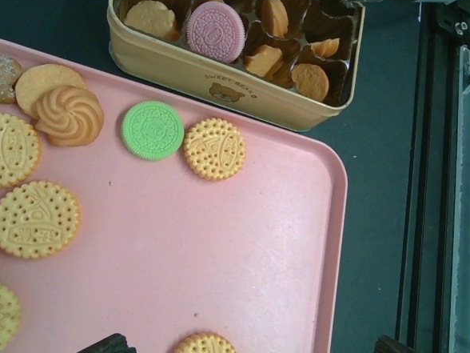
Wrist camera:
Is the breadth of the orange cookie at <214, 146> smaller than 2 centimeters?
No
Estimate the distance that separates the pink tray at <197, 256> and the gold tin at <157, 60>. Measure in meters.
0.141 meters
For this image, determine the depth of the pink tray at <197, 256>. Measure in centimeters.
25.1 centimeters
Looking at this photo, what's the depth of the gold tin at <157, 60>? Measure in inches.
9.4 inches
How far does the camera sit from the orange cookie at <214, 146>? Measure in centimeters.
26.2 centimeters
